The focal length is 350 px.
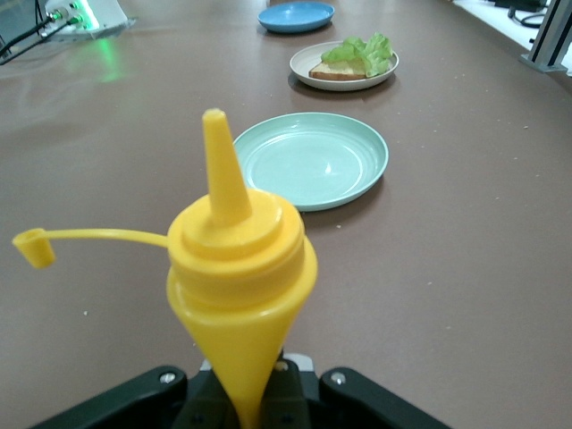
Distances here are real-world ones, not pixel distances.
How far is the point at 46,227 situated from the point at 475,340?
17.94 inches

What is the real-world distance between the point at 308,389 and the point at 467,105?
1.819ft

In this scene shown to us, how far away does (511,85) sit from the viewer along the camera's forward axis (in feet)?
1.886

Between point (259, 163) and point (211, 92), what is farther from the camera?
point (211, 92)

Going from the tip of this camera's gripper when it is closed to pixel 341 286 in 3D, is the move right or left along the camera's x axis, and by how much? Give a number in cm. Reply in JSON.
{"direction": "right", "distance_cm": 5.9}

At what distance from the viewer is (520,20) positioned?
0.811m

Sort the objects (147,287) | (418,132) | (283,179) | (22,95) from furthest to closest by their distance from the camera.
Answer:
(22,95), (418,132), (283,179), (147,287)

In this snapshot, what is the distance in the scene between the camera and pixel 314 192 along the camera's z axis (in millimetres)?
398

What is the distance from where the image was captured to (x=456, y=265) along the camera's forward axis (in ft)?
1.050

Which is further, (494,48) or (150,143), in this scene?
(494,48)

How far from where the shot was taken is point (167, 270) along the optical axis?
34.1 centimetres

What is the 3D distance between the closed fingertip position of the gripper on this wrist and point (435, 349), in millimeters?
167

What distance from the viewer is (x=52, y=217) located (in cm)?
41.1

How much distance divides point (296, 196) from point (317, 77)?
1.030 ft

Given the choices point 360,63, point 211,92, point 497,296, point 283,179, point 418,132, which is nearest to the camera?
point 497,296

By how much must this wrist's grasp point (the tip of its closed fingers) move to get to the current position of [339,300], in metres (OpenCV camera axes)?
(0.055, 0.014, 0.139)

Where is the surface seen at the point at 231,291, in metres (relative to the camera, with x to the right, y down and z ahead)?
(-0.014, 0.019, 0.086)

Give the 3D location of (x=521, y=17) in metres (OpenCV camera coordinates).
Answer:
(0.562, -0.479, 0.826)

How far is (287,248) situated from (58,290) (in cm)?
33.4

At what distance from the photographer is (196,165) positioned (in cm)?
46.8

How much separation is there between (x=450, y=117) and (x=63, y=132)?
614 mm

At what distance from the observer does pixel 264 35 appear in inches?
33.75

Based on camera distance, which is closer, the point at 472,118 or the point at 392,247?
the point at 392,247

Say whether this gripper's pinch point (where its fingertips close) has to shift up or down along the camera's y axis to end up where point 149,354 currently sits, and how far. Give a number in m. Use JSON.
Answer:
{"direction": "down", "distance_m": 0.053}

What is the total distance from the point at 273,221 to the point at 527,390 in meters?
0.257

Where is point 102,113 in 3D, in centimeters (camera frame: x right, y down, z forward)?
(-32.8, -18.2, 60.5)

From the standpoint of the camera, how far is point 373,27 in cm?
84.5
